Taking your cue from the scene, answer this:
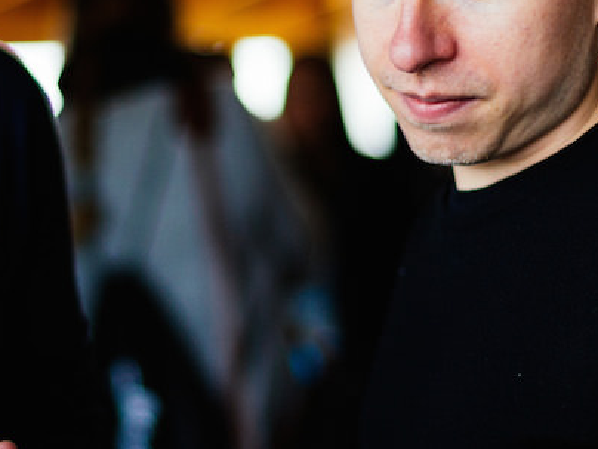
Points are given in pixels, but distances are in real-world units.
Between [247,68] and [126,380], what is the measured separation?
1166cm

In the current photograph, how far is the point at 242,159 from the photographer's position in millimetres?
2357

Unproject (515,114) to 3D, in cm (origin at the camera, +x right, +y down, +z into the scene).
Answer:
(18, -9, 106)

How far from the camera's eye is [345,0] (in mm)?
13253

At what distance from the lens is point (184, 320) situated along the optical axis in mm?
2287

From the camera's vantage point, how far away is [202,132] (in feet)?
7.58

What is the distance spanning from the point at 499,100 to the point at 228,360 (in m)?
1.33

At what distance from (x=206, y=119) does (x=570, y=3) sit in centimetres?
135

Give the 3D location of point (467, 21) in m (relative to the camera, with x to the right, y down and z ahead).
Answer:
(0.14, -0.16, 1.02)

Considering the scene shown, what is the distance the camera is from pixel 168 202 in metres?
2.30

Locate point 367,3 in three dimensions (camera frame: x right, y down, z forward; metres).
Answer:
(0.06, -0.19, 1.07)

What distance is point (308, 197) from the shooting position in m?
3.93

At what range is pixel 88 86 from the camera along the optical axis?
2396 millimetres

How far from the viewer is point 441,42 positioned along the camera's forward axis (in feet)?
3.33

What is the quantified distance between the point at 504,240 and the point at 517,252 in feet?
0.08

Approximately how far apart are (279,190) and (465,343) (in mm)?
1325

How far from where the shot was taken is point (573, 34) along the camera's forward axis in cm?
104

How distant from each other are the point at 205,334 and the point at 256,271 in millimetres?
171
